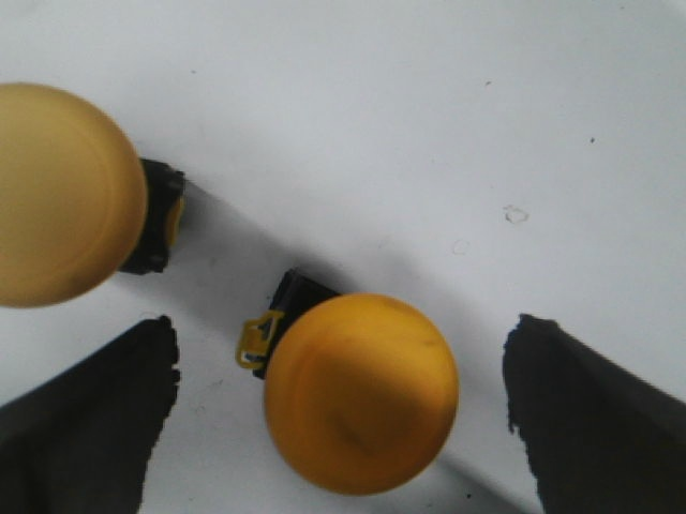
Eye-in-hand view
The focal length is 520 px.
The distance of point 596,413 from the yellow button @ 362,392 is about 41 mm.
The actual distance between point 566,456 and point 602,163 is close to 129 mm.
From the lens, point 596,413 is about 90 mm away.
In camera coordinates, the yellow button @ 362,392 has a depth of 100 mm.
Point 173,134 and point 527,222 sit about 125 mm from each other.
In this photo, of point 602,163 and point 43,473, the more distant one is point 602,163.
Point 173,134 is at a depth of 166 mm.
